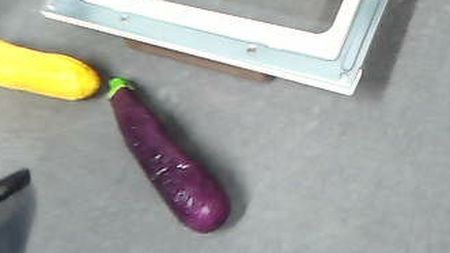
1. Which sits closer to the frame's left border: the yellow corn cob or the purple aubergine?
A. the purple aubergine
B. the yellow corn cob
B
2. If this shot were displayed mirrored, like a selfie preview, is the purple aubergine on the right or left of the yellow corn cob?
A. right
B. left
B
